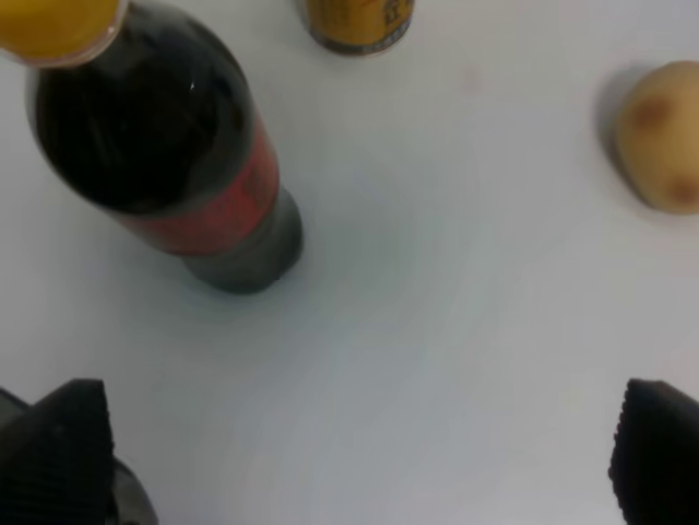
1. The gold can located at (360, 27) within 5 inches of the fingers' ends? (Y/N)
N
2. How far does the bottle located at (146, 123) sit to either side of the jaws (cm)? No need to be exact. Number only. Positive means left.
5
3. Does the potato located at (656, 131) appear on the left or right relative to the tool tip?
right
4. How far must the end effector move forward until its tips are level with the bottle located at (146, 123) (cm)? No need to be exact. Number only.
7
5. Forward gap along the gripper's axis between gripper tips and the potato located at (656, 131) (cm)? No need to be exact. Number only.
22
